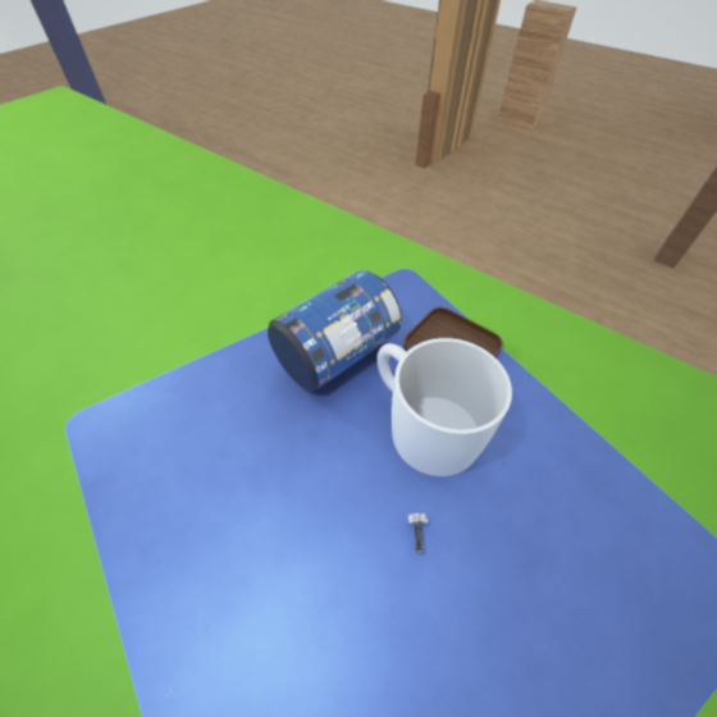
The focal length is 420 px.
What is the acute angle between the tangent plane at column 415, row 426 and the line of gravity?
0°.
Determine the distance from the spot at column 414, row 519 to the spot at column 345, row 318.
17.2 centimetres.
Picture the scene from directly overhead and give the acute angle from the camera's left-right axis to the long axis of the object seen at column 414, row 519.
90°.
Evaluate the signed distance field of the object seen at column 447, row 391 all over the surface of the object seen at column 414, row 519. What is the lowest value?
3.6 centimetres.
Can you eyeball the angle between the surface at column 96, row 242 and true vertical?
90°.
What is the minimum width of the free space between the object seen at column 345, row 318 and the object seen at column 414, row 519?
13.0 centimetres.
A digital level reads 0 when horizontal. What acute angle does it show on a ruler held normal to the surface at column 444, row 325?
90°.
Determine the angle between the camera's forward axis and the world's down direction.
39°.
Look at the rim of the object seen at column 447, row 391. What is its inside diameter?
8.0 centimetres.
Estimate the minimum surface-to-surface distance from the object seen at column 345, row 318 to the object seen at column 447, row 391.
1.9 centimetres.
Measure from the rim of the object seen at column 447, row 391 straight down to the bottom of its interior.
7.7 centimetres.
